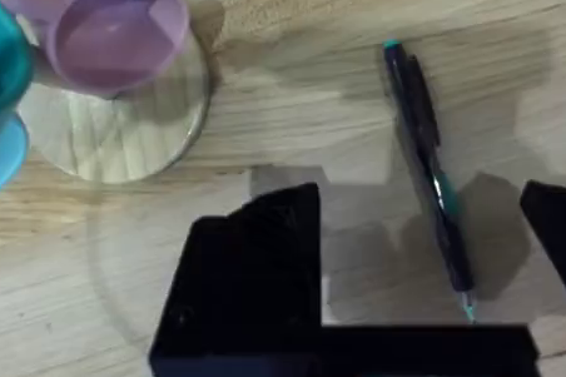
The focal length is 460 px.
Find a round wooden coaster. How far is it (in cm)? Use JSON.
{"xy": [112, 140], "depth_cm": 23.4}
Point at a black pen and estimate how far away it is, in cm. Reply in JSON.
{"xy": [406, 78], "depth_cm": 22.4}
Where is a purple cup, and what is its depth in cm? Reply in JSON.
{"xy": [103, 9], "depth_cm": 19.8}
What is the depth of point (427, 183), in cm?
22.9
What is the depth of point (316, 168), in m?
0.238
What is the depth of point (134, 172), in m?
0.235
